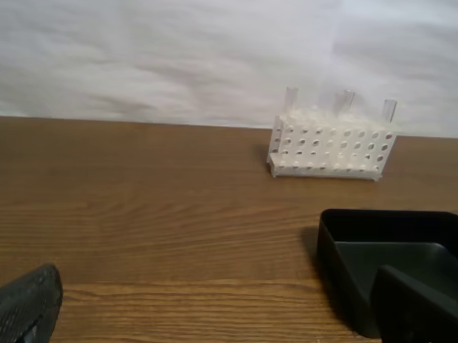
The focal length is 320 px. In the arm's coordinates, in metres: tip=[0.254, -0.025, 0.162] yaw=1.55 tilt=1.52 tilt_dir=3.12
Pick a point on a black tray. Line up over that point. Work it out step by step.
Black tray: at (429, 243)
Spot straight below the gripper: below the image
Offset right in the image ~ 0.269 m
Offset up in the image ~ 0.230 m
Image right, in the arm's axes = (cos(yaw), sin(yaw)) = (cos(1.55), sin(1.55)) = (0.021, 1.000)
Image up, in the arm's axes = (-sin(yaw), cos(yaw)) = (-1.000, 0.021)
Move = offset right * image right + offset up * image up = 0.269 * (0.021, 1.000) + 0.230 * (-1.000, 0.021) = (-0.224, 0.274) m
New position = tip + move = (0.254, -0.025) + (-0.224, 0.274) = (0.030, 0.249) m
Length of the move = sqrt((-0.224)**2 + 0.274**2) = 0.354 m
Lined up to begin with (within 0.02 m)? 0.354 >= 0.02, so no
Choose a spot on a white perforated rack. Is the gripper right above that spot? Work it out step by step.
White perforated rack: at (334, 145)
Spot straight below the gripper: below the image
Offset right in the image ~ 0.177 m
Offset up in the image ~ 0.367 m
Image right, in the arm's axes = (cos(yaw), sin(yaw)) = (cos(1.55), sin(1.55)) = (0.021, 1.000)
Image up, in the arm's axes = (-sin(yaw), cos(yaw)) = (-1.000, 0.021)
Move = offset right * image right + offset up * image up = 0.177 * (0.021, 1.000) + 0.367 * (-1.000, 0.021) = (-0.363, 0.185) m
New position = tip + move = (0.254, -0.025) + (-0.363, 0.185) = (-0.109, 0.160) m
Length of the move = sqrt((-0.363)**2 + 0.185**2) = 0.407 m
Lined up (within 0.02 m)? 0.407 >= 0.02, so no
